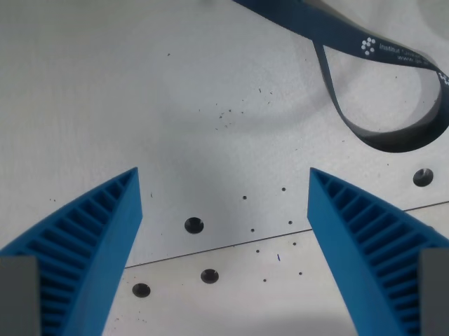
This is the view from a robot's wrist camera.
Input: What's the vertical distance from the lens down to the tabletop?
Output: 13.6 inches
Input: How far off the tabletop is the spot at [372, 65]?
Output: 0.0 inches
